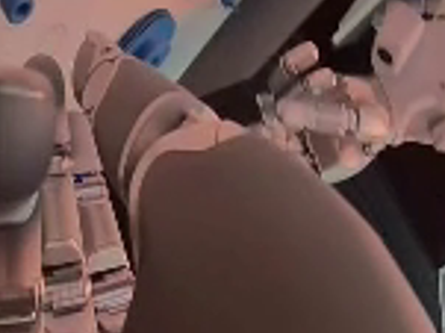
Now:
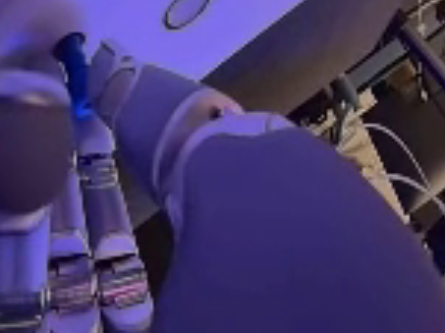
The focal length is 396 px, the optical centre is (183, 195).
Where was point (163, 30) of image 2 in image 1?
out of view
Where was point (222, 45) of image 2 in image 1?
out of view
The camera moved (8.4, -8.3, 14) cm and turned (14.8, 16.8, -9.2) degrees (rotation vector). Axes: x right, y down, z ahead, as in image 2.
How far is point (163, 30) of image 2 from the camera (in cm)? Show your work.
In image 1: out of view, so can't triangulate
Estimated depth ≈ 16.1 cm
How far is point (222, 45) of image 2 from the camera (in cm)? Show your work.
In image 1: out of view, so can't triangulate
Estimated depth ≈ 22.3 cm
